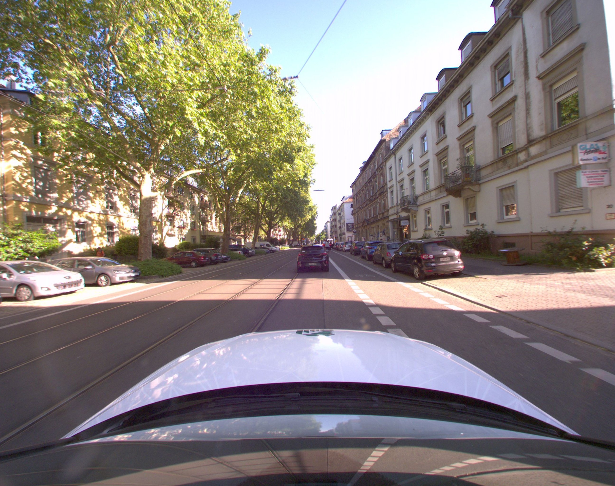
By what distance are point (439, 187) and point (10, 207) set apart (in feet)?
105

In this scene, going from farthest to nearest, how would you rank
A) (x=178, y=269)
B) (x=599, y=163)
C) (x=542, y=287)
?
(x=178, y=269), (x=599, y=163), (x=542, y=287)

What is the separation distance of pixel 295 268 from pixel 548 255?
37.6 ft

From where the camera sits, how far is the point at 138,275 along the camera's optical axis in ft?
40.4

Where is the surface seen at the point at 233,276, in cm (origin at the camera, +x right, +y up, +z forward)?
(-398, -176, 1171)

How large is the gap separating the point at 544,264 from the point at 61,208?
32092 mm

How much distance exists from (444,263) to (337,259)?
499 inches

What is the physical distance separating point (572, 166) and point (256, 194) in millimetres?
23635

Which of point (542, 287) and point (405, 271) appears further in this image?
point (405, 271)

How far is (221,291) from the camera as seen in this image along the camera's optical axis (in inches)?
313

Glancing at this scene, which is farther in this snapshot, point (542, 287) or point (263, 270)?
point (263, 270)

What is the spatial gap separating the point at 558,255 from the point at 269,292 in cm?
1084

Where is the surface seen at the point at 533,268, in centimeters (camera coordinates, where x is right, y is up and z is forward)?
(863, -104, 897)

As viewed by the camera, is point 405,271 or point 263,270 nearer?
point 405,271

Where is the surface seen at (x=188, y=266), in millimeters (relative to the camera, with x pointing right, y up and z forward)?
(-11545, -2333, 21534)

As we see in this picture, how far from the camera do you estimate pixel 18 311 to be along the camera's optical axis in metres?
7.09

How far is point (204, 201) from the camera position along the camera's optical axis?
44367 mm

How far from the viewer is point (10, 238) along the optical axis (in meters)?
14.1

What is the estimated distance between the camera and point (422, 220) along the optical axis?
22.3 meters

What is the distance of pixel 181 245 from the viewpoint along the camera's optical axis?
34.6m

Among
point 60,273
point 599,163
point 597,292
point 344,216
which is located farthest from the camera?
point 344,216

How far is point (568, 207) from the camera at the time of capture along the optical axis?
9508mm

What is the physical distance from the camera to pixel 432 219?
2044 cm
